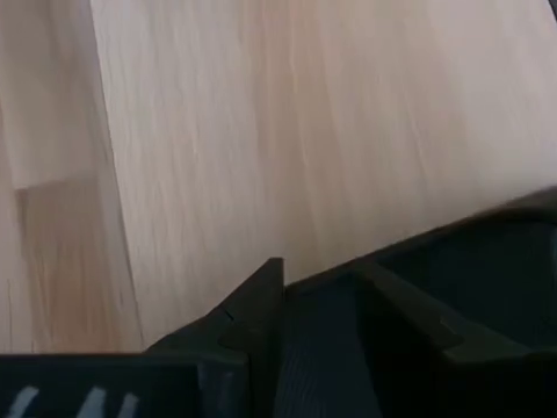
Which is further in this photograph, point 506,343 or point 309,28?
point 309,28

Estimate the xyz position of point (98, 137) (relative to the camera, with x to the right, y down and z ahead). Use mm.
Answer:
(-89, -35, 187)

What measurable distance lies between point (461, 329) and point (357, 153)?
138mm

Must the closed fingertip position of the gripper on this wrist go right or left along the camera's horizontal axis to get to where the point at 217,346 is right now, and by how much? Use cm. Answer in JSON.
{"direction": "left", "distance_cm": 2.3}

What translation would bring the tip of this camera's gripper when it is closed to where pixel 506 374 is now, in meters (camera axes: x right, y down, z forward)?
(0.013, 0.001, -0.066)

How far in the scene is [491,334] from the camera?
0.063 m

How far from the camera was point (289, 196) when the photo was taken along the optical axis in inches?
7.45

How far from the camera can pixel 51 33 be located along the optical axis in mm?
195

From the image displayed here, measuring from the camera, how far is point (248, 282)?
0.086 meters

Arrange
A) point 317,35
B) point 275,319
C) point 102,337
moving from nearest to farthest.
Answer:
point 275,319, point 102,337, point 317,35

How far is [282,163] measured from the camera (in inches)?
7.55

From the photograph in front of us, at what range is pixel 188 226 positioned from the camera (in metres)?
0.183

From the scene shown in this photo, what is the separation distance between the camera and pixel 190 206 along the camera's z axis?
18.5 centimetres

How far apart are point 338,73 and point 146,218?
0.123 metres

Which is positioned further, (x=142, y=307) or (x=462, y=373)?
(x=142, y=307)

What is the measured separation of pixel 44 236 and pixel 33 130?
0.053 meters

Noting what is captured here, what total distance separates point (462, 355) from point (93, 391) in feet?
0.163

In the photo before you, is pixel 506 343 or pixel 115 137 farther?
pixel 115 137

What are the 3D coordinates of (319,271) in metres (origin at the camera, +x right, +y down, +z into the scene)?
(0.020, 0.030, 0.183)

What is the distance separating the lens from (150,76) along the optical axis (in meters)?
0.195

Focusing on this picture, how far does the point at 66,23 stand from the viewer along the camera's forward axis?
0.196 meters

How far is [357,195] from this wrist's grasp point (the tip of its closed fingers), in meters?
0.090

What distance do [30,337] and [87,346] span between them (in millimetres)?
25

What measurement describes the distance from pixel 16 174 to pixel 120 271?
0.224ft

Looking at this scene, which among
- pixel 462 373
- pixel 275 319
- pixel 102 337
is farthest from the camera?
pixel 102 337

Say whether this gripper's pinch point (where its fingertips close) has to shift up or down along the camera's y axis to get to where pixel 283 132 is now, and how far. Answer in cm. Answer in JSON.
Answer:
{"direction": "up", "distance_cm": 5.8}

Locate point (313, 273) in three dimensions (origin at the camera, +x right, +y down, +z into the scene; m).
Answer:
(0.017, 0.031, 0.182)
